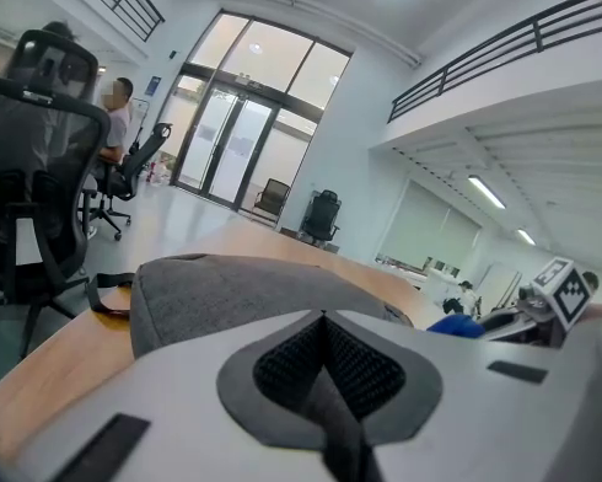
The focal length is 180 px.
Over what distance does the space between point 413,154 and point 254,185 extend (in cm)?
343.9

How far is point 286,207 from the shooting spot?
3686 mm

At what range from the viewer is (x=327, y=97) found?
3.308 m

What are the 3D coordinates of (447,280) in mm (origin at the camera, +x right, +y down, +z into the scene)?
(3294, 1002, 3482)

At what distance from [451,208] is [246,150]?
5.325 meters

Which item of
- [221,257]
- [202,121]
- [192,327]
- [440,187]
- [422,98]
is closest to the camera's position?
[192,327]

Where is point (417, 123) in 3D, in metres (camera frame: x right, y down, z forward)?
(1.631, -1.644, 2.006)

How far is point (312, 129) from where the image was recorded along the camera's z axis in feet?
11.542

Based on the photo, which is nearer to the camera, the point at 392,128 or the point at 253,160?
the point at 392,128

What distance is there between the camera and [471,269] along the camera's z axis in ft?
15.166

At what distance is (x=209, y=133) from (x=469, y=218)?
7083 millimetres

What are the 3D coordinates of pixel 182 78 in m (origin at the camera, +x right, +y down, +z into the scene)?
(-2.897, -3.656, 3.011)

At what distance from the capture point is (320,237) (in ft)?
10.774

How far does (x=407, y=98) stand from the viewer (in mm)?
2644

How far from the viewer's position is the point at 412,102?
2429 mm

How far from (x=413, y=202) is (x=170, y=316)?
4.767 m

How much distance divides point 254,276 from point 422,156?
13.835 feet

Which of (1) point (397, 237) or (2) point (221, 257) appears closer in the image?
(2) point (221, 257)

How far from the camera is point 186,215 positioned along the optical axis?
8.514 ft

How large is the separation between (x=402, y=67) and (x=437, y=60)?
1.147 metres

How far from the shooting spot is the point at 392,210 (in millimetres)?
3844

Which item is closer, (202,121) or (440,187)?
(202,121)

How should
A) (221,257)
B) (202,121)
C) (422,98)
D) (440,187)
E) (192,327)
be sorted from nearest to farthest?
(192,327), (221,257), (422,98), (202,121), (440,187)
